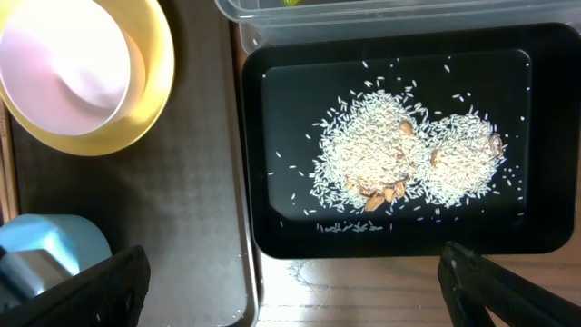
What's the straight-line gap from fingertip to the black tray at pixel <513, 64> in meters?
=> 0.296 m
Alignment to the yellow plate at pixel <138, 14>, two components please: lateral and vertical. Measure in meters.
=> left: 0.145 m, up: 0.084 m
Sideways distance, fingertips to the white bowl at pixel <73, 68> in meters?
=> left: 0.215 m
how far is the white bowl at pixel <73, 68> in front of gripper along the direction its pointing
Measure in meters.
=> 0.230 m
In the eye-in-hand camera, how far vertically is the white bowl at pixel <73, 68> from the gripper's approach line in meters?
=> up: 0.035 m
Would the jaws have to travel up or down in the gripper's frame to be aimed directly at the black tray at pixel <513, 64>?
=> up
